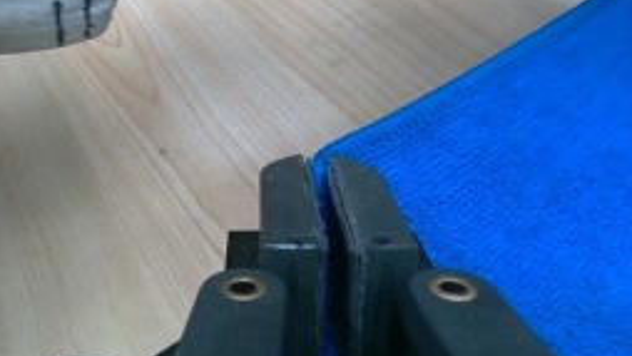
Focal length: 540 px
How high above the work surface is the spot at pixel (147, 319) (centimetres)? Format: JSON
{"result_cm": 0.0}

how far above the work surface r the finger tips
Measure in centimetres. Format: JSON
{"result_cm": 6.4}

